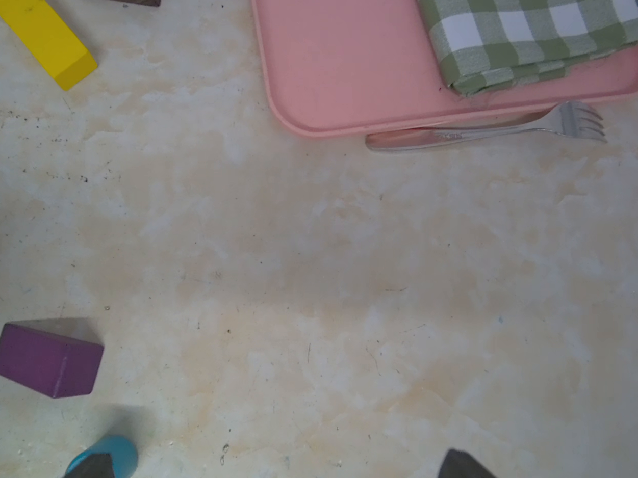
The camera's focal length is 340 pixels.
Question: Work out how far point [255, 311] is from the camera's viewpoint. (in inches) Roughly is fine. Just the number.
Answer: 9

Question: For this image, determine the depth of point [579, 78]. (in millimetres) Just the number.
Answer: 304

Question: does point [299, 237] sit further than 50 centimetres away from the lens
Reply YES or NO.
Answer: NO

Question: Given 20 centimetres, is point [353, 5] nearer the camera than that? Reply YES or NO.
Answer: NO

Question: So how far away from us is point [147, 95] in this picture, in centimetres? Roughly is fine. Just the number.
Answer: 24

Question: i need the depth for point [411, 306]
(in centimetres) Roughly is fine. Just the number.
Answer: 25

